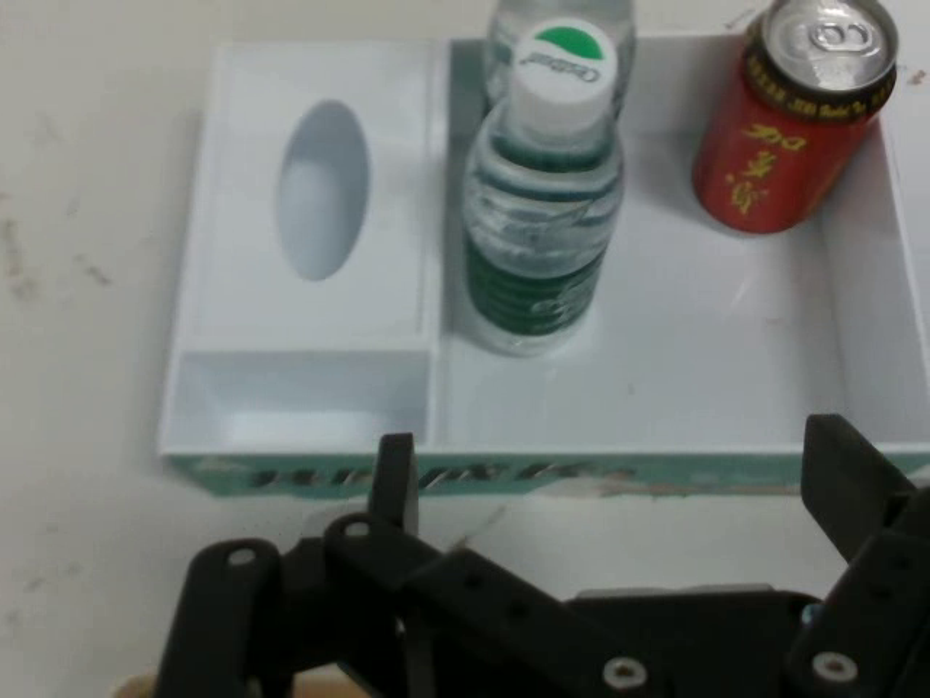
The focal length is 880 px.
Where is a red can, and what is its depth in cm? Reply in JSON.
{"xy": [792, 122], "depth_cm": 36.5}
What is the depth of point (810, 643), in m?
0.097
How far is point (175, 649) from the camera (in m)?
0.108
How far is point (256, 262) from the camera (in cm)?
36.7
